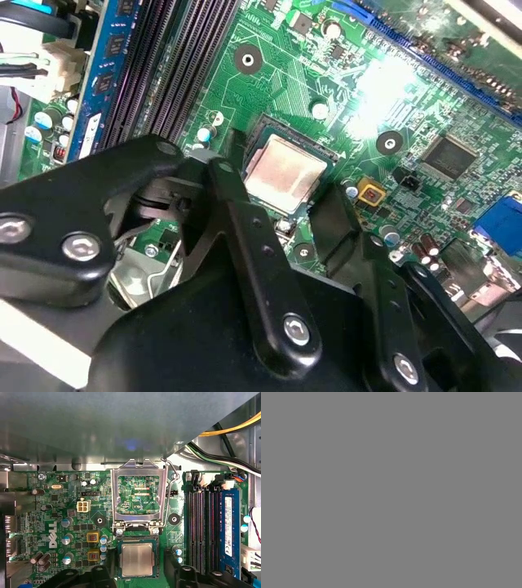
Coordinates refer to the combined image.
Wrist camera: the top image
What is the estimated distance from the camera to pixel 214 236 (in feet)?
0.299

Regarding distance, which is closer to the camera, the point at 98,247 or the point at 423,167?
the point at 98,247

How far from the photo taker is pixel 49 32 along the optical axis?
0.106 m

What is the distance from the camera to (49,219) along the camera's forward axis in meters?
0.064

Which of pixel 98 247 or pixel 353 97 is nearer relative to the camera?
pixel 98 247

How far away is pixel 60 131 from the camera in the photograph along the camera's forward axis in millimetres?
148

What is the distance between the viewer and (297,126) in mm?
150

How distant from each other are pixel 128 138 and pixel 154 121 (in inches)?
0.60

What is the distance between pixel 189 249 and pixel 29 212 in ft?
0.162

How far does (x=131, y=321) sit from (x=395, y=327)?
61 mm

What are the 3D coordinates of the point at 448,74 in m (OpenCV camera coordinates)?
(0.076, -0.048, 0.128)

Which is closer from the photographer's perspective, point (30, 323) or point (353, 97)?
point (30, 323)

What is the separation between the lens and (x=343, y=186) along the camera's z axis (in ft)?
0.519

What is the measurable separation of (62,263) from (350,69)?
12.6cm

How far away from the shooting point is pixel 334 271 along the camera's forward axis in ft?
0.407

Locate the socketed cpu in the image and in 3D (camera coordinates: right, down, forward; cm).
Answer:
(281,173), at (1.0, -1.0, 15.6)

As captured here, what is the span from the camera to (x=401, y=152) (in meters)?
0.153

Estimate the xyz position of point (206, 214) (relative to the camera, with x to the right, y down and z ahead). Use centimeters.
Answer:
(-1.8, 0.7, 10.7)
